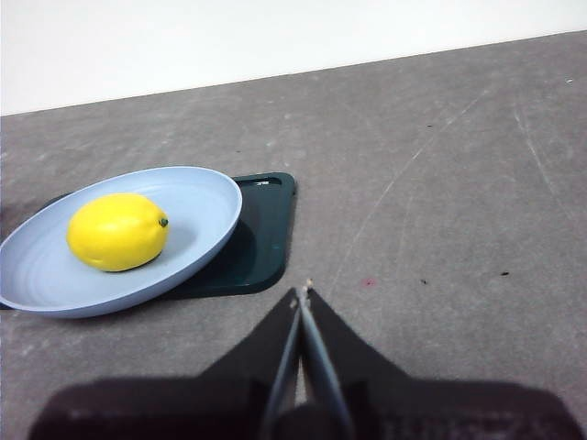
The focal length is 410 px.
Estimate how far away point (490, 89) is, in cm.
53.0
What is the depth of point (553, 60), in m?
0.581
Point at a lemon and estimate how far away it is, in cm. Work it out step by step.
Pixel: (116, 233)
Edge pixels: (69, 245), (166, 218)
Apparent size = √((166 − 69)² + (245 − 218)²) = 101 px
Physical size ≈ 7.3 cm
Distance from the camera = focal length × physical size / apparent size = 410 × 7.3 / 101 = 29.6 cm
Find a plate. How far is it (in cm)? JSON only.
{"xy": [43, 279], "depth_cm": 32.8}
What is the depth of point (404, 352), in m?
0.239
